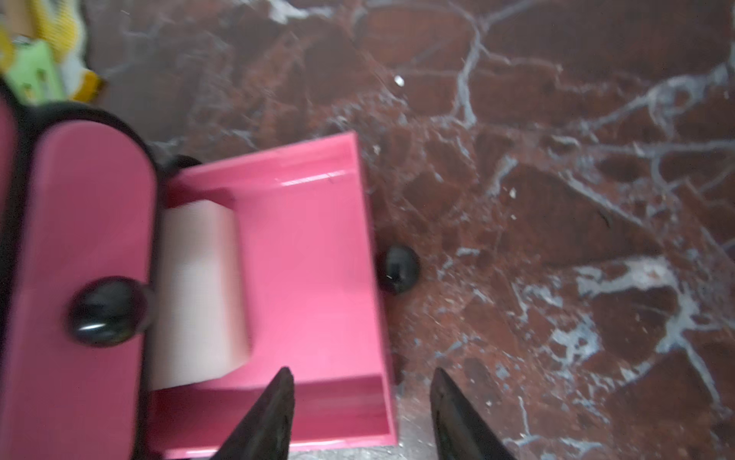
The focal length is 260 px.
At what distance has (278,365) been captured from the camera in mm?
191

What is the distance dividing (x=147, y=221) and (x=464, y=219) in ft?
0.67

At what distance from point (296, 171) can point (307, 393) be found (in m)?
0.15

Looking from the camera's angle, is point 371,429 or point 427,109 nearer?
point 371,429

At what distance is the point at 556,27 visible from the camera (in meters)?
0.19

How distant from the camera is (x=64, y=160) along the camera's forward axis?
12.0 centimetres

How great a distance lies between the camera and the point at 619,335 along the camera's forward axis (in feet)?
0.51

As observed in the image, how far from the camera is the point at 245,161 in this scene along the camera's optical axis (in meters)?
0.18

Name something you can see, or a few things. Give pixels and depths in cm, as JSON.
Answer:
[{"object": "shut drawer", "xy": [79, 239], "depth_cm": 12.2}, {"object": "black knob", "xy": [398, 269], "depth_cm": 16.3}]

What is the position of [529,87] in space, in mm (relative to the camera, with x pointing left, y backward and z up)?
(-124, -187, 98)

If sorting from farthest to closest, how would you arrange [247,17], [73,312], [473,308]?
1. [247,17]
2. [473,308]
3. [73,312]

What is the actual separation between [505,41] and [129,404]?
1.071 feet

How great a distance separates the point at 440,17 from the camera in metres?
0.21

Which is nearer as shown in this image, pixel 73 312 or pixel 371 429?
pixel 73 312

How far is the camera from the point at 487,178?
7.25 inches

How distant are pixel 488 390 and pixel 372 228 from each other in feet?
0.41

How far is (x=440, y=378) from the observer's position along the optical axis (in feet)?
0.28

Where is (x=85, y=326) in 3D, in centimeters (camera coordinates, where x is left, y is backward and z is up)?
(12.0, -11.3, -3.8)
